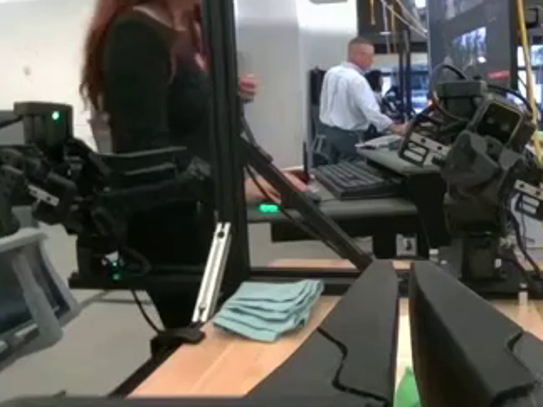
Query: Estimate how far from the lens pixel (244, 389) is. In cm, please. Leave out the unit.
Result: 55.2
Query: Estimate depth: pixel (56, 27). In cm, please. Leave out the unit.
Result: 518.0
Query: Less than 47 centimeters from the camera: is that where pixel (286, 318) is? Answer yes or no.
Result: No.
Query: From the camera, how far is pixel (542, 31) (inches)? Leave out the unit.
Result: 191.6
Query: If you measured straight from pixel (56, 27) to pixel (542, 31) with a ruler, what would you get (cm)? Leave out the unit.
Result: 448.7
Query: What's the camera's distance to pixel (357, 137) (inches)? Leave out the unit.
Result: 134.7
